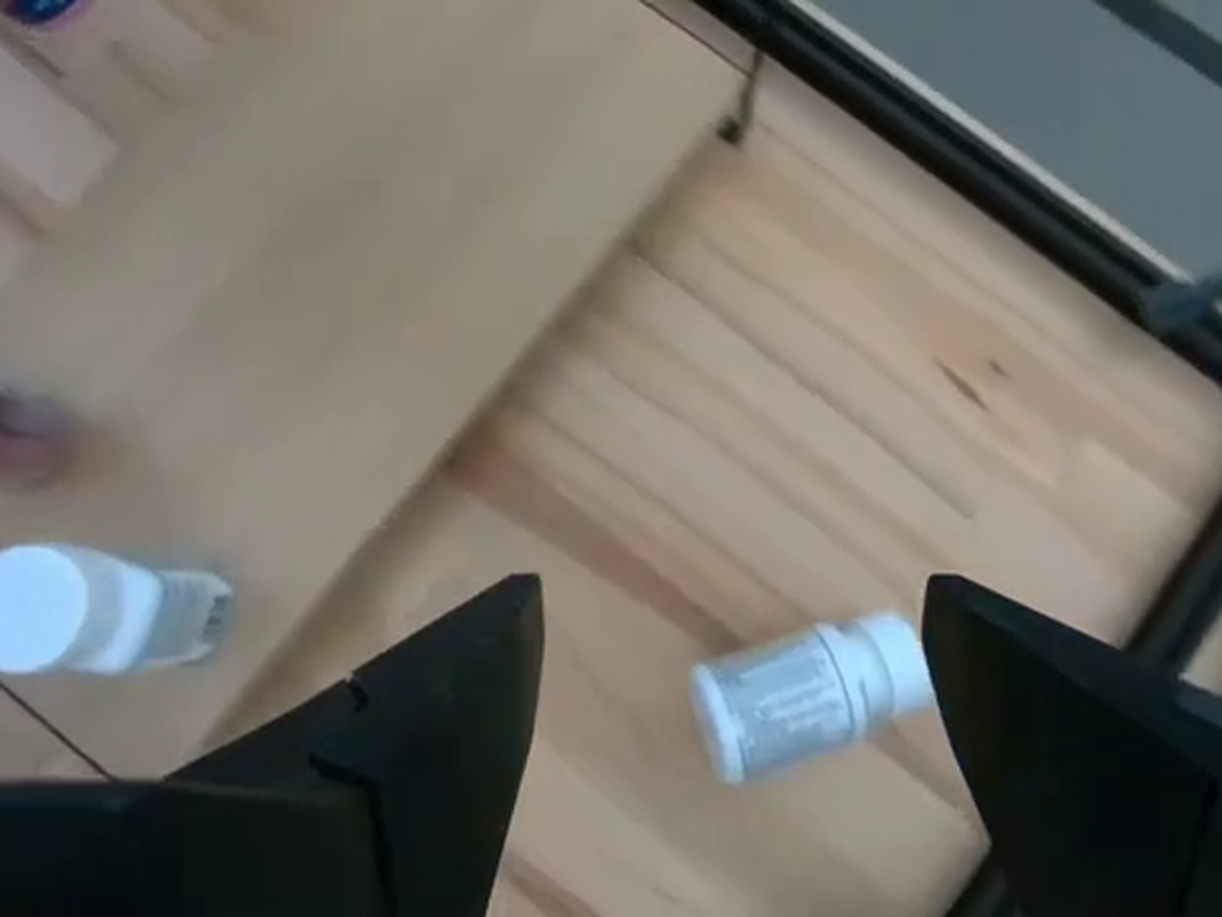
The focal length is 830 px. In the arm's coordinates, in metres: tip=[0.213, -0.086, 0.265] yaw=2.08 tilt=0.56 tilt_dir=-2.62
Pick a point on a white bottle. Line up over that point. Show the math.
White bottle: at (805, 694)
Where the gripper would land: (693, 627)
Error right in the picture ≈ 0.044 m
Error up in the picture ≈ -0.027 m
Picture right, in the arm's axes = (cos(yaw), sin(yaw)) = (cos(2.08), sin(2.08)) = (-0.487, 0.873)
Picture up, in the arm's axes = (-sin(yaw), cos(yaw)) = (-0.873, -0.487)
Move = error right × picture right + error up × picture up = 0.044 × (-0.487, 0.873) + (-0.027) × (-0.873, -0.487) = (0.002, 0.052) m
Goal = tip + move = (0.213, -0.086) + (0.002, 0.052) = (0.215, -0.034) m
Distance to move = √(0.002² + 0.052²) = 0.052 m
Lined up before the move (within 0.02 m)? 0.052 ≥ 0.02, so no
